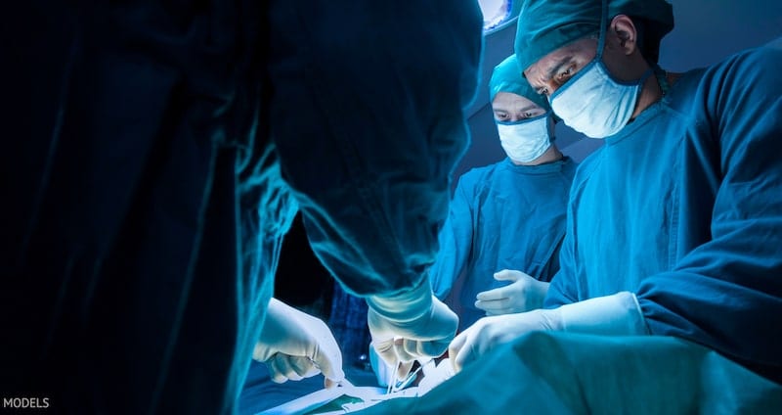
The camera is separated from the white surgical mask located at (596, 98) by 1.05 m.
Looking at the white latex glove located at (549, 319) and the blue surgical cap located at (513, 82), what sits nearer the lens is the white latex glove.
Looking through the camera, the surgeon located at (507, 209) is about 1.55 m away.
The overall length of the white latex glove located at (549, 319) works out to 0.26 m.
